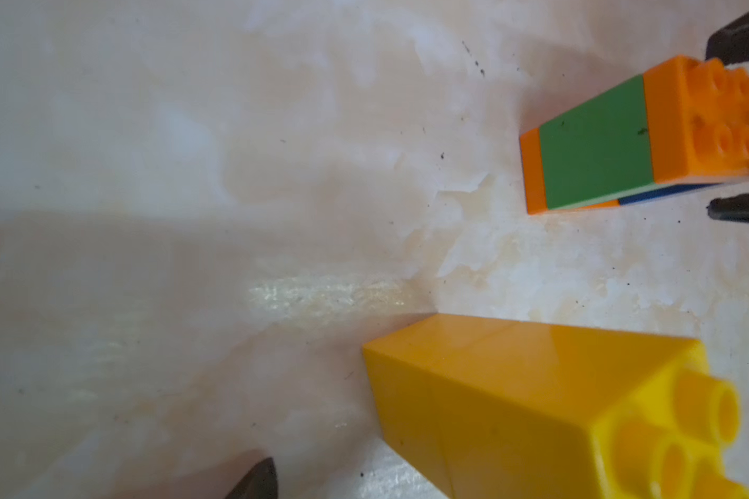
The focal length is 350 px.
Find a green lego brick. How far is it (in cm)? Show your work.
Position in the image: (596, 141)
Endpoints: (540, 149), (649, 136)
Apparent size = √((649 − 540)² + (149 − 136)²) = 110 px
Real size ≈ 3.8 cm
Depth = focal length × real size ÷ apparent size = 350 × 3.8 ÷ 110 = 12.1 cm
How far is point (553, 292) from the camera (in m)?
0.154
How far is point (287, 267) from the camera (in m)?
0.103
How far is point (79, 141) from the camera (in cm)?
8.2
